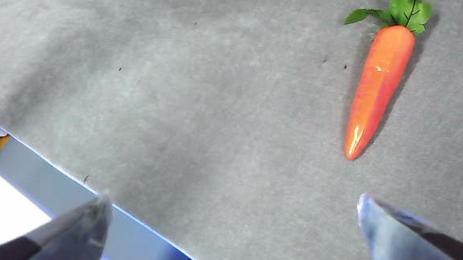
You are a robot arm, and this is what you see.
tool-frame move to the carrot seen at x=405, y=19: 170mm right, 49mm up and 270mm forward
